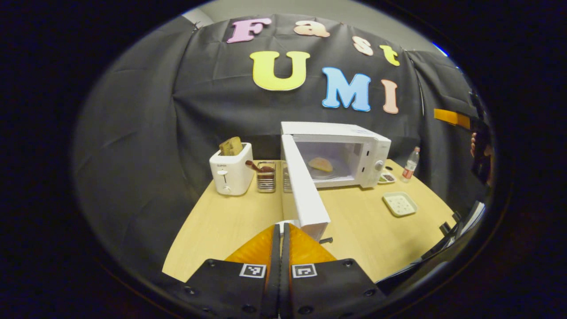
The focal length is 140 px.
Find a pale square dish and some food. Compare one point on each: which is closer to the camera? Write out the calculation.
Pale square dish: pixel (400, 204), depth ~ 43.7 cm
Food: pixel (321, 164), depth ~ 61.1 cm
Depths: 43.7 < 61.1
Closer to the camera: pale square dish
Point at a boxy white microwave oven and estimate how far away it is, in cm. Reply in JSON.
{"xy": [345, 153], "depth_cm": 63.9}
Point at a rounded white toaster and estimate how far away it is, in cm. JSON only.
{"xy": [231, 172], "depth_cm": 46.8}
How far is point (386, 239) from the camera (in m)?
0.298
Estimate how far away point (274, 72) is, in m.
0.628
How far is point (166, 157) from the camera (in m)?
0.574
